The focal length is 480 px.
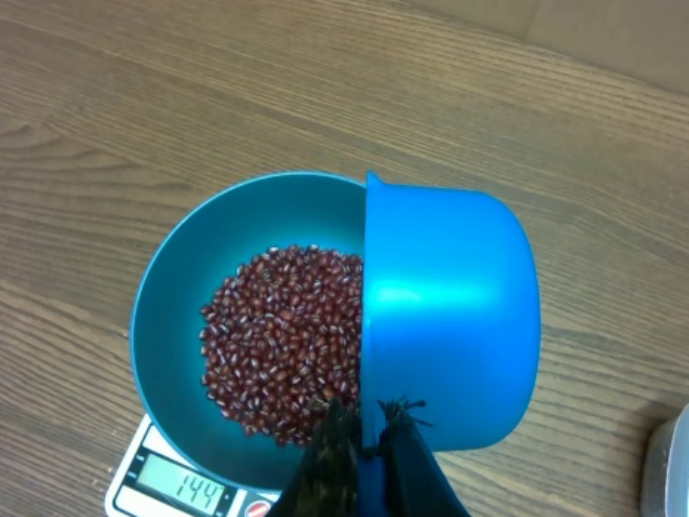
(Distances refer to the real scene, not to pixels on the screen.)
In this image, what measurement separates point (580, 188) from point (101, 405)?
396 millimetres

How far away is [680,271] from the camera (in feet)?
1.185

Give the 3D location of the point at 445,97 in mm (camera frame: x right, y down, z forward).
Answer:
(90, -143, 419)

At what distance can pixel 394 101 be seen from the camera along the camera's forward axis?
1.371 ft

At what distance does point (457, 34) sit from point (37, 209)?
386mm

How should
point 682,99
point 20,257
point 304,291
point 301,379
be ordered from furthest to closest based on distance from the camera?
point 682,99
point 20,257
point 304,291
point 301,379

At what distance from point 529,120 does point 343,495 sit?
16.33 inches

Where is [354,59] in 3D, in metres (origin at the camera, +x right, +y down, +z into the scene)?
(0.010, -0.179, 0.433)

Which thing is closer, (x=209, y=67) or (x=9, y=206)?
(x=9, y=206)

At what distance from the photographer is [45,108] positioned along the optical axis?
1.363 feet

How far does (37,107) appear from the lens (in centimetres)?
41.6

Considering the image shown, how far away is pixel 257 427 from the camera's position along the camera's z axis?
27.8cm

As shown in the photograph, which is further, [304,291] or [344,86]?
[344,86]

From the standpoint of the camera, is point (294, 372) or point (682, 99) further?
point (682, 99)

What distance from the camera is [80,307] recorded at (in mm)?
357

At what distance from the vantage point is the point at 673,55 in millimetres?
392

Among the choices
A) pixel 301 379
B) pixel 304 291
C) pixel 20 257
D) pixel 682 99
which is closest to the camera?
pixel 301 379

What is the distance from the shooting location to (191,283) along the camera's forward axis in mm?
292

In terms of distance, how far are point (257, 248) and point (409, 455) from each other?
257 mm

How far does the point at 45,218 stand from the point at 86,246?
4.2cm

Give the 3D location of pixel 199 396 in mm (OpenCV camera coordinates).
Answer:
(-82, 78, 279)

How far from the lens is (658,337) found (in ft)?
1.128

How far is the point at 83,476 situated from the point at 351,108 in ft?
1.096
